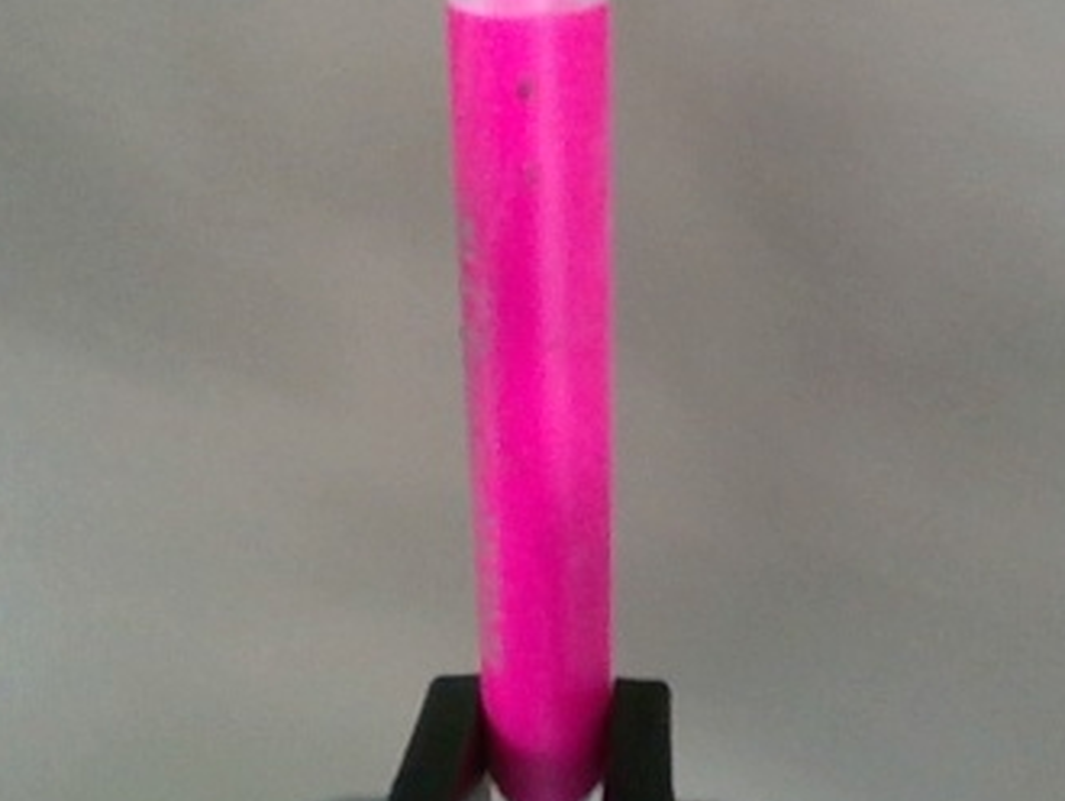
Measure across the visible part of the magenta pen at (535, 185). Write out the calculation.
True span: about 1.4 cm
Edges: (455, 185), (606, 185)
Apparent span = 606 - 455 = 151 px
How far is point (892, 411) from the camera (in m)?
0.26
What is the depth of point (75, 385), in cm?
25.4
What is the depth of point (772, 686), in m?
0.29
